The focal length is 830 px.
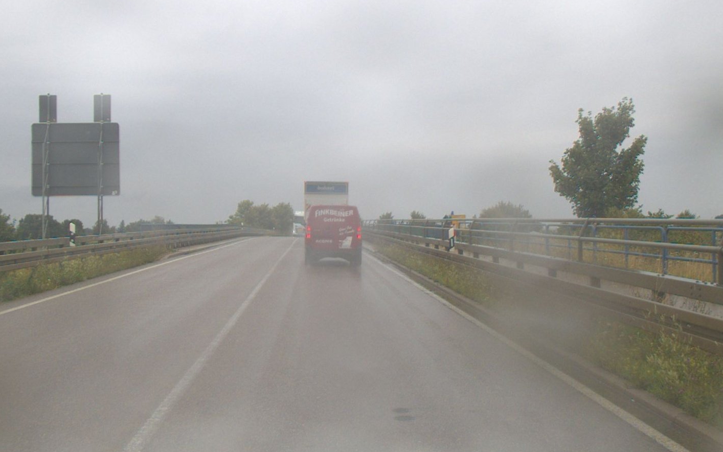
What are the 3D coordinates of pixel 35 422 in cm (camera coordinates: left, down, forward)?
(236, 135, 592)

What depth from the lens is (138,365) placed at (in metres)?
8.38

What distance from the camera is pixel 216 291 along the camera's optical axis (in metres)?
16.9

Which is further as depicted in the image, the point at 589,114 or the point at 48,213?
the point at 589,114

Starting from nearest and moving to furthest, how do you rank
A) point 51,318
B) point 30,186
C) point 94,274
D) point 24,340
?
point 24,340 → point 51,318 → point 94,274 → point 30,186

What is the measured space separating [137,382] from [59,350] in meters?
2.26

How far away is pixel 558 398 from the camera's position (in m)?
7.13

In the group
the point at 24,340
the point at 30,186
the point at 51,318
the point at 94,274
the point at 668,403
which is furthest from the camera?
the point at 30,186

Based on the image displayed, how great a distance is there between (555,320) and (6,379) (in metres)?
6.34

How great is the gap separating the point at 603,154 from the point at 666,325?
91.9 feet

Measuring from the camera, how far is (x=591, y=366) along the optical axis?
27.6ft

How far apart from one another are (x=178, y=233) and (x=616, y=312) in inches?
1196

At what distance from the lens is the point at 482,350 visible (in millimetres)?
9661

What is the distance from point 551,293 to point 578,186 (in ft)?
83.0

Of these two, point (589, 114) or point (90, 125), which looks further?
point (589, 114)

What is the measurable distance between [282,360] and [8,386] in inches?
109

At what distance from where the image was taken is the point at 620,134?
1355 inches

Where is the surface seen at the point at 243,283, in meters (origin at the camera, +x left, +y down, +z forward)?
(2.76, 1.27, 19.20)

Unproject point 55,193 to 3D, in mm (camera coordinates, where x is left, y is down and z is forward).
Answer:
(10501, -1060, 28024)

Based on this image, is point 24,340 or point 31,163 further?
point 31,163

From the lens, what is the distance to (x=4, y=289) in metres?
14.3

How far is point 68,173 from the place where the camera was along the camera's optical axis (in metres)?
28.1

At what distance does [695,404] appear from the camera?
6475mm
